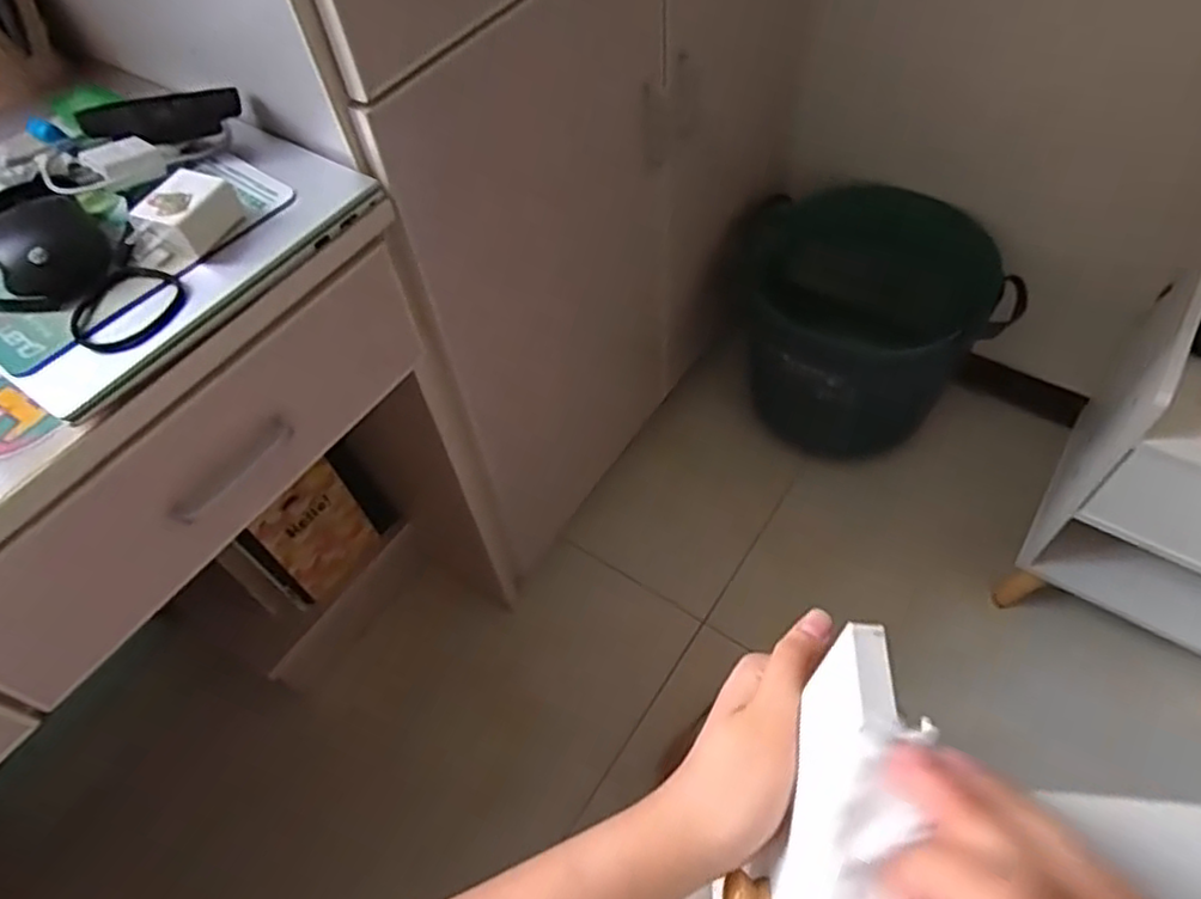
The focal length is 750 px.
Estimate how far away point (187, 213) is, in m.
0.48
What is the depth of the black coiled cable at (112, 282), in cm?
47.5
